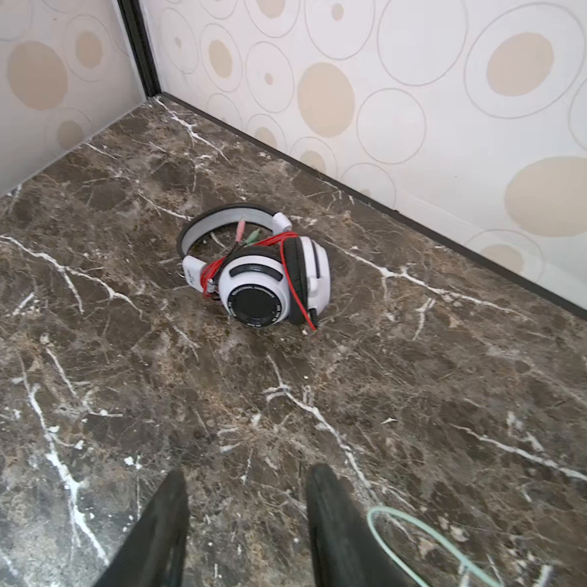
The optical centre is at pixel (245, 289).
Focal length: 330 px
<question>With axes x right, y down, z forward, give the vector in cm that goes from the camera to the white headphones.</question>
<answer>2.1, -1.2, 37.9</answer>
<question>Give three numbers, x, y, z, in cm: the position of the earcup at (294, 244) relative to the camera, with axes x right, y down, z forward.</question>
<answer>5.3, -5.1, 39.0</answer>
